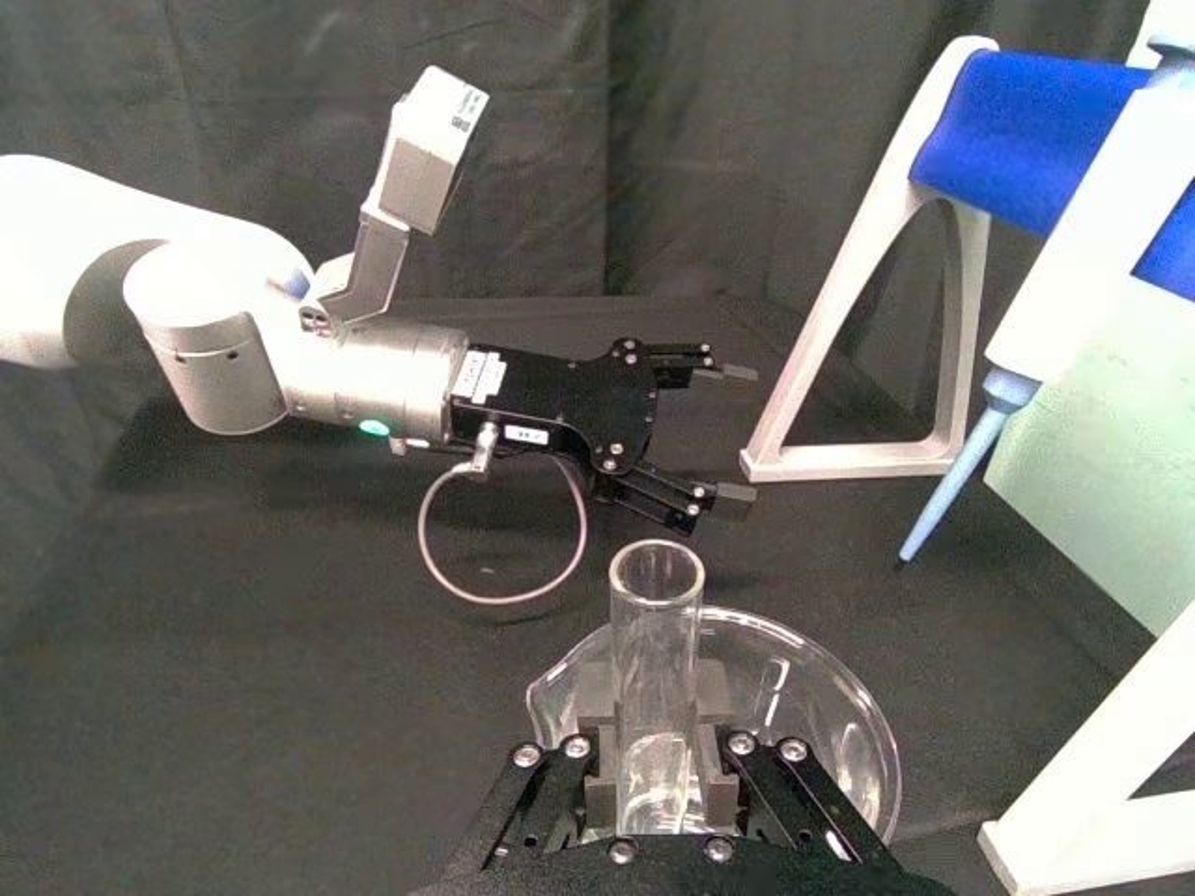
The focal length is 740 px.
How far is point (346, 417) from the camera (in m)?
0.351
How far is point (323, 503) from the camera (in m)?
0.460
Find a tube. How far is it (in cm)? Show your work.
Location: (658, 577)
Endpoints: (615, 686), (695, 686)
Size in pixels = 695 - 615 = 80 px
True size ≈ 1.5 cm
Distance from the camera = focal length · true size / size in pixels = 740 · 1.5 / 80 = 13.9 cm
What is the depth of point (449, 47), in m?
0.641
